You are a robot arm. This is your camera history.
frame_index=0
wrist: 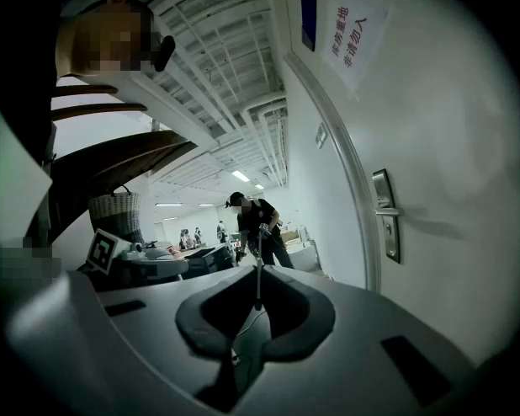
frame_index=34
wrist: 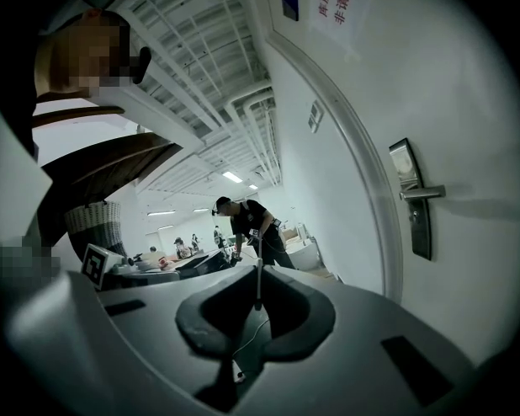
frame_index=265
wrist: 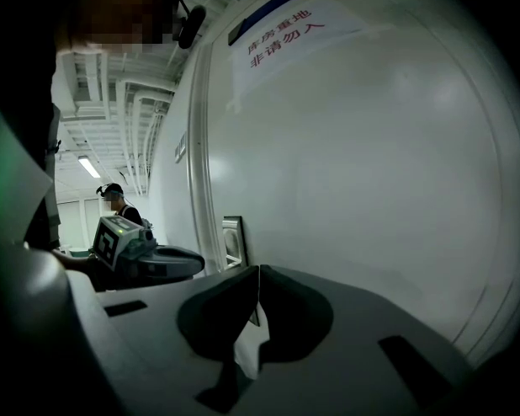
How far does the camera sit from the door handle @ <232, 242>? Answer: 30 centimeters
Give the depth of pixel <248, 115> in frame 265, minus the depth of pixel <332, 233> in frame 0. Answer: -85 centimeters
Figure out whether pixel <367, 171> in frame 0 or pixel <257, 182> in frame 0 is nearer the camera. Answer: pixel <367, 171> in frame 0
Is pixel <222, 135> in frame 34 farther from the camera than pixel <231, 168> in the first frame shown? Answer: no
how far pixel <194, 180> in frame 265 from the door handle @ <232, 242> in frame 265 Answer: 25 centimeters
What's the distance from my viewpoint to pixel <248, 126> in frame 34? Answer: 155 centimeters
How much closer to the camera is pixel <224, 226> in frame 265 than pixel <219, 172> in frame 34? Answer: 268 centimeters
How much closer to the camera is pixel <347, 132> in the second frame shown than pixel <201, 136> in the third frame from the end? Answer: 119 centimeters
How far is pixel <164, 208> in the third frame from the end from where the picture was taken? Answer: 399 centimeters
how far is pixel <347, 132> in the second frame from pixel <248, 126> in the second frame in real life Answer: 153 centimeters
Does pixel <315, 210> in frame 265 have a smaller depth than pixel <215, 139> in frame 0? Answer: yes
